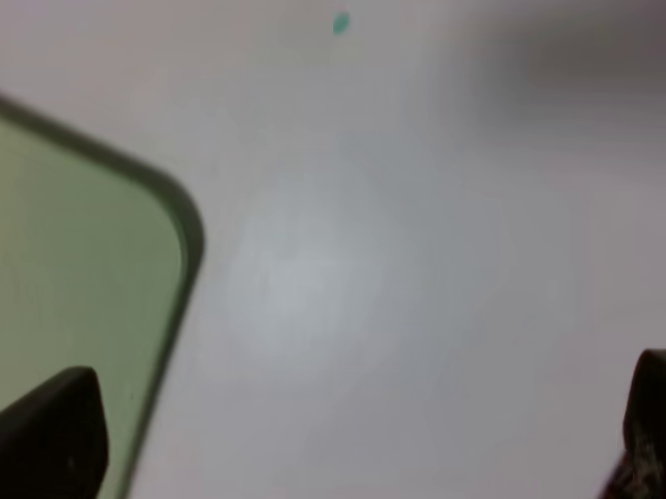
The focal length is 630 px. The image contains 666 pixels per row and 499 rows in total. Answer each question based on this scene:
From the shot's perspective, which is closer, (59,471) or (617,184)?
(59,471)

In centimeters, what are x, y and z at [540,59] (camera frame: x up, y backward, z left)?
(7.9, -25.9, -8.2)

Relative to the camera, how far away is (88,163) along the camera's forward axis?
0.304 meters

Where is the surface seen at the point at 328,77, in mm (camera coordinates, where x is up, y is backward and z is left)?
(77, -276, 5)

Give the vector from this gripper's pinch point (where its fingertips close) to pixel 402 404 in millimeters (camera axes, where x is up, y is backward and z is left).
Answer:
(-44, -185, -27)

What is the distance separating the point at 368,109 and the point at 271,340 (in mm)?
122

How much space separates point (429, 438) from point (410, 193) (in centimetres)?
12.1

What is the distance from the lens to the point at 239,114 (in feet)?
0.945

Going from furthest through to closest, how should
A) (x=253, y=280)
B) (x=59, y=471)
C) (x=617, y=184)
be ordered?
(x=253, y=280)
(x=617, y=184)
(x=59, y=471)

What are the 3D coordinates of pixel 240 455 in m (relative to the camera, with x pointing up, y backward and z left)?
(-0.107, -0.334, 0.052)

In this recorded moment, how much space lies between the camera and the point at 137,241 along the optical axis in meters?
0.307

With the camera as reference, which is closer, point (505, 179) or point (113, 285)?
point (505, 179)

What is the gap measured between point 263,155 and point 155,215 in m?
0.061

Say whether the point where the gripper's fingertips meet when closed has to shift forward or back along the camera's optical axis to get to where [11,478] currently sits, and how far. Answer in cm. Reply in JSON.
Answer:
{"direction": "back", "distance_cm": 2.9}

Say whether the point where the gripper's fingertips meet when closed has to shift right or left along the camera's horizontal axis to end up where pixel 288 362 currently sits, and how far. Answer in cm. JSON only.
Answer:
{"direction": "left", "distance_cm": 2.9}

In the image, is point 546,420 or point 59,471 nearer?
point 59,471

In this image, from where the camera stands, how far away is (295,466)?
32.9 centimetres

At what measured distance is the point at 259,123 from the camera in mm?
287

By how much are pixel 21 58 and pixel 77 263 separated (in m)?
0.101

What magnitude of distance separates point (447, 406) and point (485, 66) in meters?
0.157

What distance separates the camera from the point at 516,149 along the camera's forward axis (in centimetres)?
26.9

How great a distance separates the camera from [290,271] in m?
0.302

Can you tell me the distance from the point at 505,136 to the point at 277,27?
0.357 feet

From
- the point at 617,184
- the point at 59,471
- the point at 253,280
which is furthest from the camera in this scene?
the point at 253,280

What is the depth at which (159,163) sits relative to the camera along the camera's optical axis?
0.989ft

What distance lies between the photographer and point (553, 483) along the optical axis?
0.304 metres

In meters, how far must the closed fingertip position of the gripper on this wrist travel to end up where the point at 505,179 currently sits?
0.175
